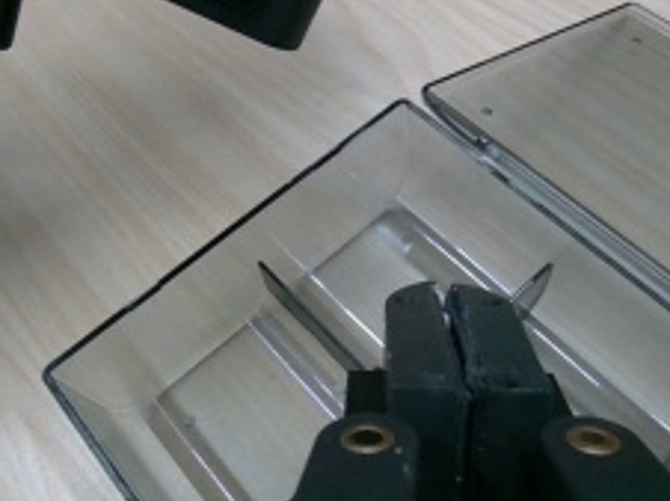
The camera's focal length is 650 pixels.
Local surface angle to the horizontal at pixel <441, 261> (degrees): 0
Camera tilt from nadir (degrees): 32
